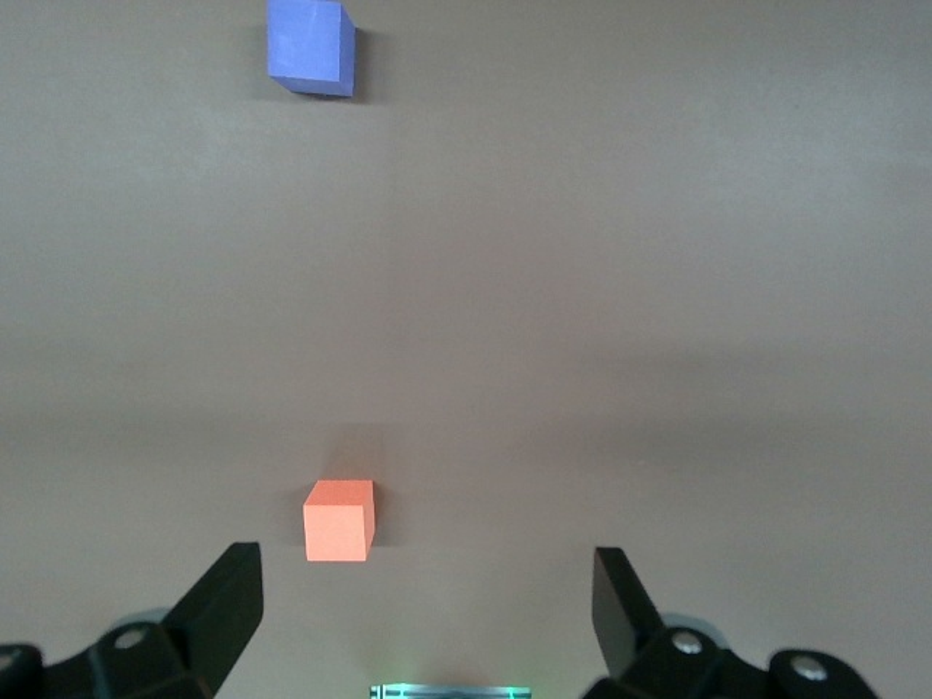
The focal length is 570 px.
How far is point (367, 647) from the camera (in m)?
0.662
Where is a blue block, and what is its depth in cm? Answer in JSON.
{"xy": [312, 32], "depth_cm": 45.9}
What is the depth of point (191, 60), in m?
0.515
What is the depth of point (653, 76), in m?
0.524
